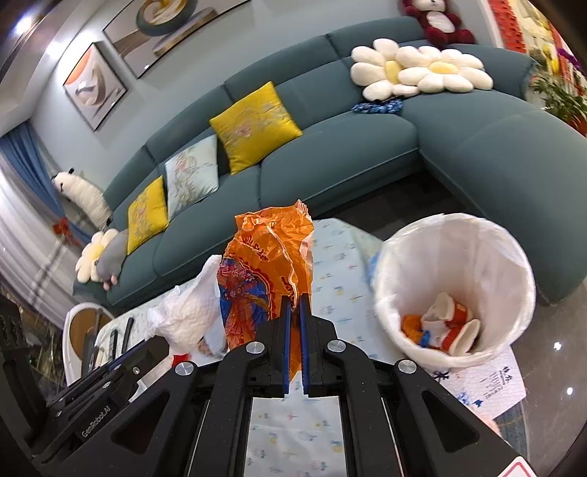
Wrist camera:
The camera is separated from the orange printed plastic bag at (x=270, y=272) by 132 mm.
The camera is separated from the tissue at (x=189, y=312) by 149 mm.
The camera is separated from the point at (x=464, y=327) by 321 mm.
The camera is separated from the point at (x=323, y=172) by 810 mm.
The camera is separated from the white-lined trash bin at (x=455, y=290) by 393 mm.
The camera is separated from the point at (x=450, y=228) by 332 mm.
